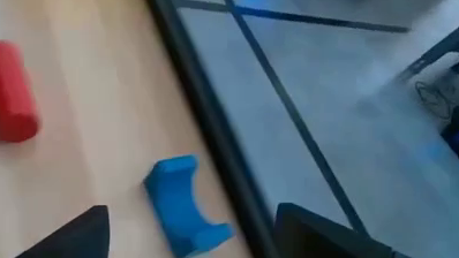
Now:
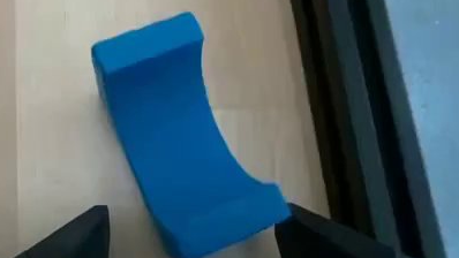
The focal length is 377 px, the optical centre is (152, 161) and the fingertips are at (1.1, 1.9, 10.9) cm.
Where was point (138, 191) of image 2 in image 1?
[161, 229]
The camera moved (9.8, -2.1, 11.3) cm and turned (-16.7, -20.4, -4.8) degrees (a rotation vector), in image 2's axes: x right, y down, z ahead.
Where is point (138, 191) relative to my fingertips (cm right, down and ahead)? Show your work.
Match in image 1: (161, 229)
Lens distortion: small
Without the rotation = (161, 229) rotated by (16.7, 20.4, 4.8) degrees = (301, 125)
Parallax in x = 301 − 138 = 163 px
Pixels from centre = 301 − 152 = 149 px
Depth = (focal length × move right − pixels from centre × move ahead) ÷ parallax = (377 × 9.8 − 149 × 11.3) ÷ 163 = (3694.6 − 1683.7) ÷ 163 = 2010.9 ÷ 163 = 12.3 cm
Right of the camera = (x − centre x) × depth ÷ focal length = (138 − 152) × 12.3 ÷ 377 = -0.5 cm
Down from the camera = (y − centre y) × depth ÷ focal length = (191 − 161) × 12.3 ÷ 377 = 1.0 cm
From the fingertips = (right, down, depth) − fingertips = (-0.5, 1.0, 12.3) − (1.1, 1.9, 10.9) = (-1.6, -0.9, 1.4) cm
Is that point where the fingertips would close? no
